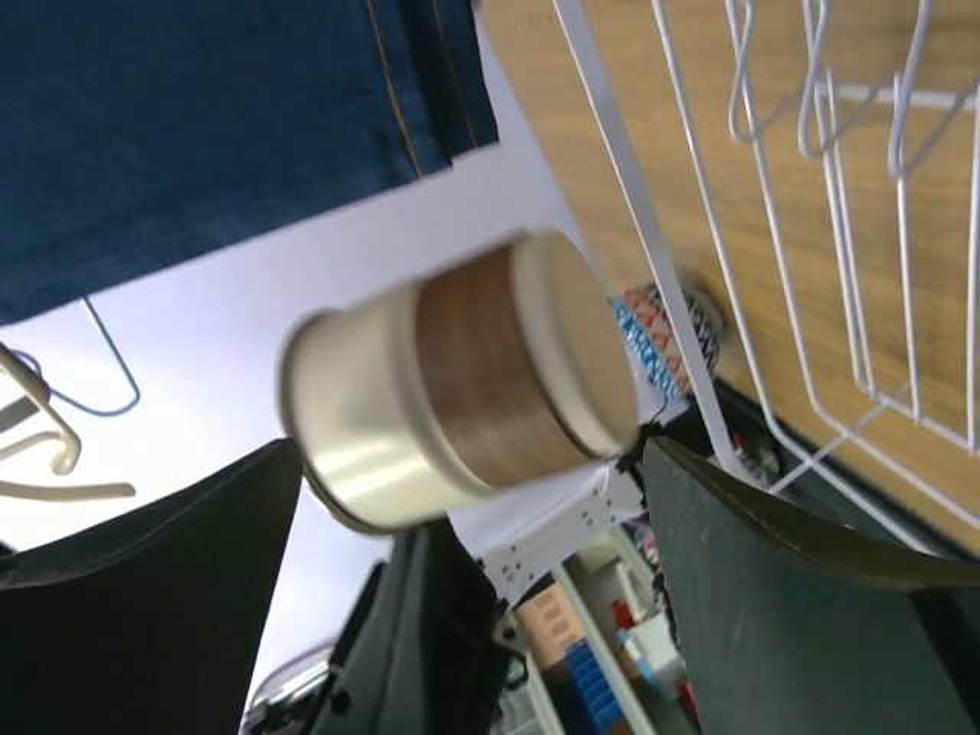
**Looking down the gripper's axis, how far ahead of the tips is the dish rack at x=957, y=103 in centimeters? Reply in plain English.**
Around 13.9 centimetres forward.

**left/right distance from the fingertips to the dish rack at x=957, y=103
(Unit: centimeters) Reply in plain English.**
Something like 18.2 centimetres to the right.

